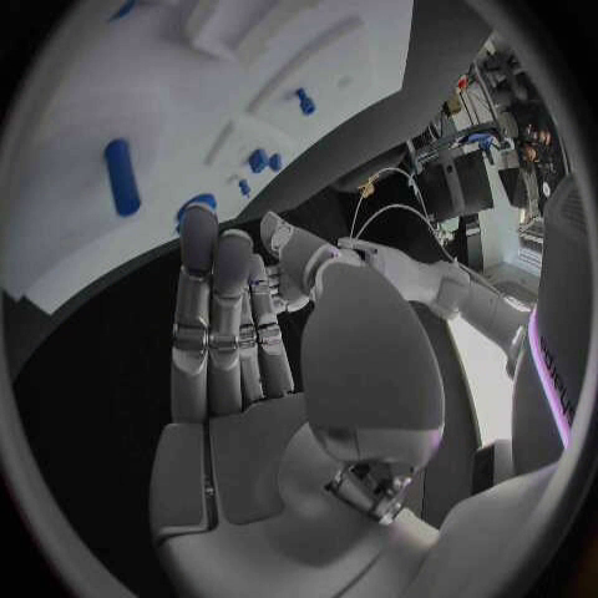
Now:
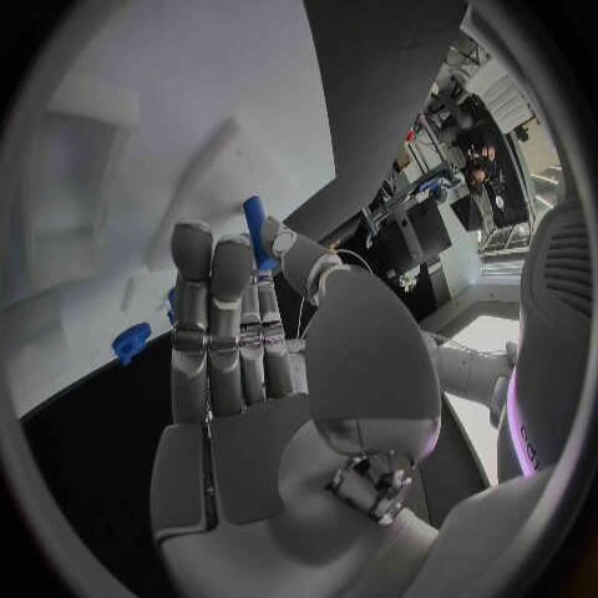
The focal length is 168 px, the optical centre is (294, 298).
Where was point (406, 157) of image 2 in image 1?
[457, 103]
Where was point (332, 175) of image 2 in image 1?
[398, 89]
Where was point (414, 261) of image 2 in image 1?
[454, 210]
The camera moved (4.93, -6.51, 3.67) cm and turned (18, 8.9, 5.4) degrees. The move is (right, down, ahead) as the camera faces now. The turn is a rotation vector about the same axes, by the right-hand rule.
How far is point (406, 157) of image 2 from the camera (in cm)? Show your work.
Same point in image 1: (457, 103)
Lens distortion: too large to triangulate
Estimated depth ~ 80.1 cm
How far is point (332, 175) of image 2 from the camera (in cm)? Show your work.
Same point in image 1: (398, 89)
Lens distortion: too large to triangulate
Estimated depth ~ 18.4 cm
